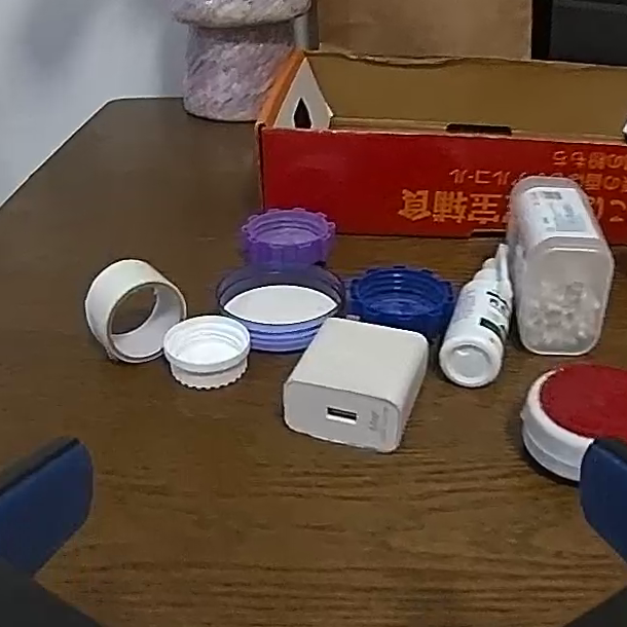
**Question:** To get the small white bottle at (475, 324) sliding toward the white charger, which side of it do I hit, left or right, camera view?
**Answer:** right

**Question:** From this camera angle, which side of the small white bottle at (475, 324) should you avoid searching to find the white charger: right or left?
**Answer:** right

